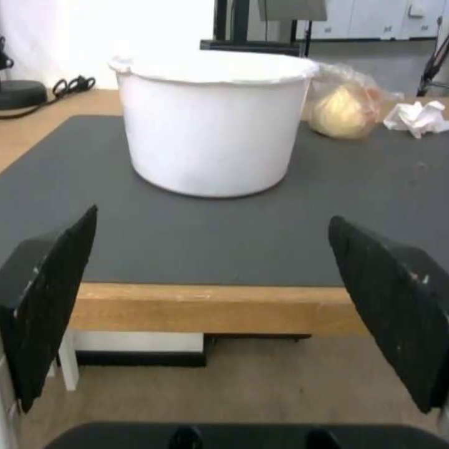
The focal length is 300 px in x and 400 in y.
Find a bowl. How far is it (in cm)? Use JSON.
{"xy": [212, 122], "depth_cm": 25.8}
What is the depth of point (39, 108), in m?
0.59
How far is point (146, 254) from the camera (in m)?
0.23
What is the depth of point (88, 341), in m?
1.13
